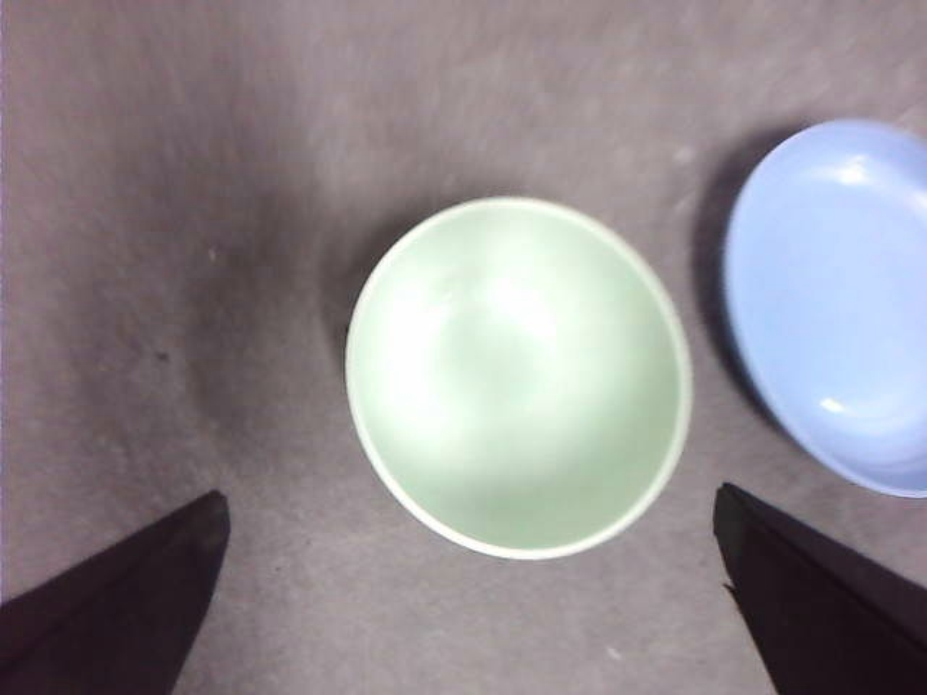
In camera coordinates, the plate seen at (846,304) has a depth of 35 centimeters.
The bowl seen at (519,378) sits 30 centimeters from the camera.
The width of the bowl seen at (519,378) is 14 centimeters.
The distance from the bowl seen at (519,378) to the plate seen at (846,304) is 19 centimeters.
